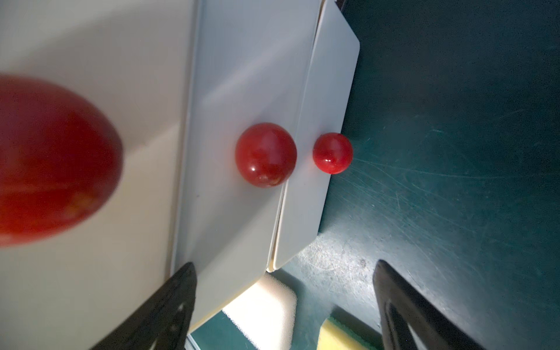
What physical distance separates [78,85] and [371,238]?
20.2 cm

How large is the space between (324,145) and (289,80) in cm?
5.4

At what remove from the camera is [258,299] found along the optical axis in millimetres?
228

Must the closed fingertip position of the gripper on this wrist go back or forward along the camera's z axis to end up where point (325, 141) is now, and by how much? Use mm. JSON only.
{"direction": "forward", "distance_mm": 56}

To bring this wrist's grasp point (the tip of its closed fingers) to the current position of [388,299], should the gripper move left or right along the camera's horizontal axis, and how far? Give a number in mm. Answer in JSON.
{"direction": "right", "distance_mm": 46}

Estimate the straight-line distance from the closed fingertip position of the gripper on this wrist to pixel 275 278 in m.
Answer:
0.17

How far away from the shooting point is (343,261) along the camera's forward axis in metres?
0.19

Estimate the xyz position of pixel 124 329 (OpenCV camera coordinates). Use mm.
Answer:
(-48, 47, 61)

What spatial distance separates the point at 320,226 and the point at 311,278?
5.6 cm

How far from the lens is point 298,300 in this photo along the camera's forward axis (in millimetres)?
225

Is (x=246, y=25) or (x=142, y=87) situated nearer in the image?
(x=142, y=87)

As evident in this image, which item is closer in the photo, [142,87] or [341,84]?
[142,87]

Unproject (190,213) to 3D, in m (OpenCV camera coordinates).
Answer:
(-0.041, 0.020, 0.090)

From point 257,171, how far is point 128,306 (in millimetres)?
74

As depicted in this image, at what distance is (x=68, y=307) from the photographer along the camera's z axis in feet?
0.21

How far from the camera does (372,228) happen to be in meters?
0.18

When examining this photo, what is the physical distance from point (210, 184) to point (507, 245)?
188 millimetres

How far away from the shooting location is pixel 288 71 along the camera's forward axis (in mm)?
115

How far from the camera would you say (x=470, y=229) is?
13.7 centimetres

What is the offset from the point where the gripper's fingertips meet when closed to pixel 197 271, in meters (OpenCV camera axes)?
(-0.043, 0.000, 0.006)

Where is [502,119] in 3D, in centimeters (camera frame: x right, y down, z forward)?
(14.5, -2.8, 12.7)

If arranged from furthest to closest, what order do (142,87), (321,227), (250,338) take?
(250,338), (321,227), (142,87)

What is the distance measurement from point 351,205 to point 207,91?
157 millimetres

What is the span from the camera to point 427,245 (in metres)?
0.15

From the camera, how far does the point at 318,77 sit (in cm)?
13.7

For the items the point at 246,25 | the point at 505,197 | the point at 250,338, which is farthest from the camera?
the point at 250,338

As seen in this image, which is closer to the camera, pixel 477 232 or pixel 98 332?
pixel 98 332
